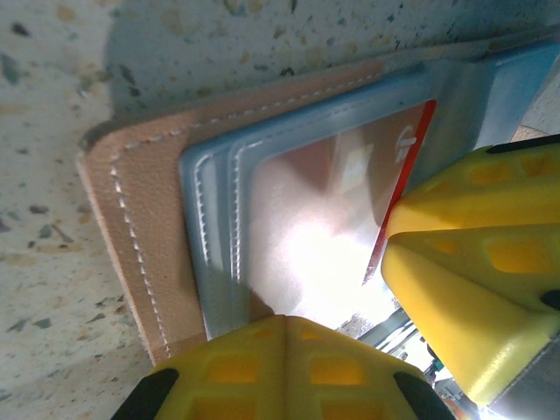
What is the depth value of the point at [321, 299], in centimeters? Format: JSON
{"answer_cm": 11.0}
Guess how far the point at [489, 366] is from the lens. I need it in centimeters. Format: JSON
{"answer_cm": 7.1}
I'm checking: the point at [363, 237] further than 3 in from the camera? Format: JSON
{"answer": true}
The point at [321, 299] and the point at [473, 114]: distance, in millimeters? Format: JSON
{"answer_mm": 73}
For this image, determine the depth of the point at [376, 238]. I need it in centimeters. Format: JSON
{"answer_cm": 10.9}
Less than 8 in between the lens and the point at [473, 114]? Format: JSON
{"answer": true}
